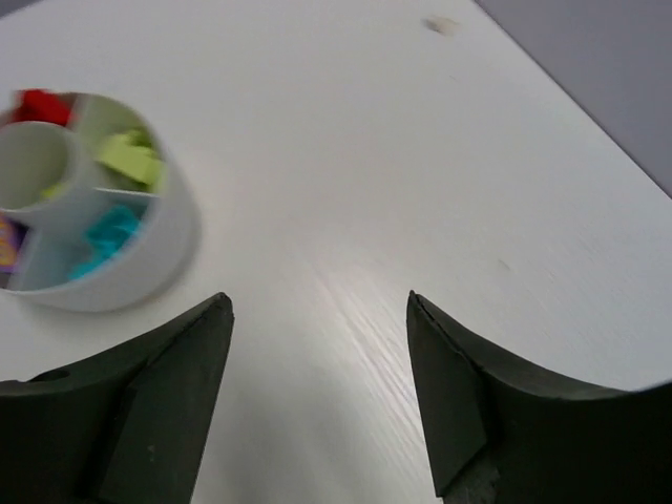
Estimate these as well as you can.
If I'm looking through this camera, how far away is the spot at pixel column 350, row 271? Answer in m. 0.346 m from the camera.
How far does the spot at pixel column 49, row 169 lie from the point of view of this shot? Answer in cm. 29.2 cm, roughly.
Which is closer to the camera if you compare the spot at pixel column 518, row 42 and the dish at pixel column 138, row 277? The dish at pixel column 138, row 277 sits closer.
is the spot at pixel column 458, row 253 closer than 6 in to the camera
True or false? false
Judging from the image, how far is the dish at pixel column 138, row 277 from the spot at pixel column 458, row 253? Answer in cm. approx 25.9 cm
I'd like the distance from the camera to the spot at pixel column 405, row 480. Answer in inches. Approximately 11.8 in.
